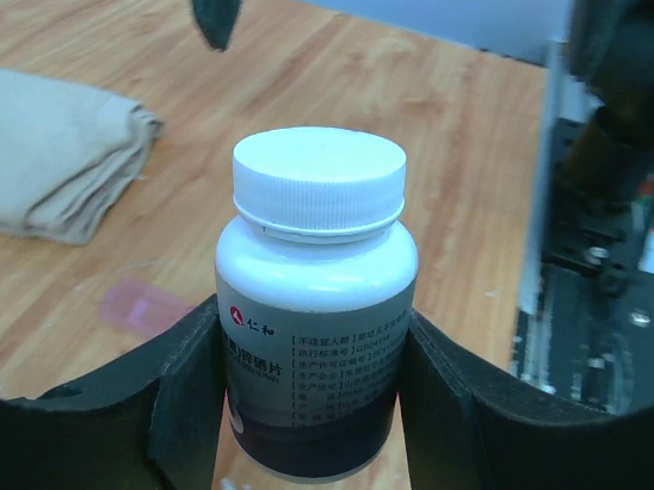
Input: how about the spot at pixel (117, 163), is it farther than 76 cm from the camera
Output: No.
Input: Determine whether the spot at pixel (39, 38) or the upright white-capped pill bottle seen at (316, 309) is closer to the camera.
Output: The upright white-capped pill bottle seen at (316, 309).
Input: depth from camera for the spot at pixel (310, 130)
Answer in cm.
Output: 11.5 cm.
Input: Quick one: depth of the spot at pixel (550, 290), in cm?
Output: 32.3 cm.
